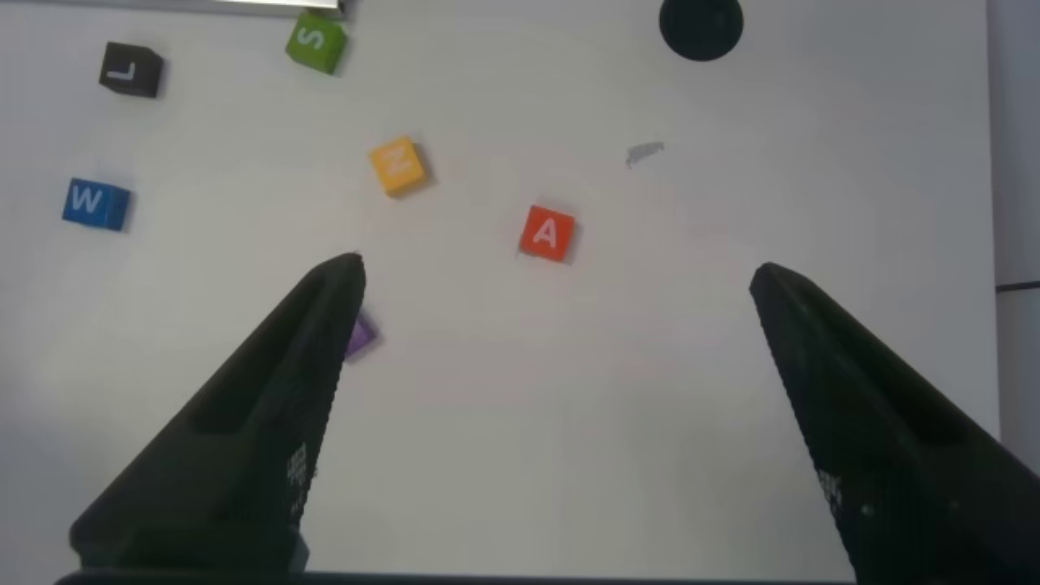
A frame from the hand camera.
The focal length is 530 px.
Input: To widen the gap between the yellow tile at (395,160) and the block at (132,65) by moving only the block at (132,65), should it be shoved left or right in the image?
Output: left
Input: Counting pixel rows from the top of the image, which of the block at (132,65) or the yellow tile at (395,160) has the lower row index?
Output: the block
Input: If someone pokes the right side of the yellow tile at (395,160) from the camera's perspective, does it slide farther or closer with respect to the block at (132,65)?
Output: closer
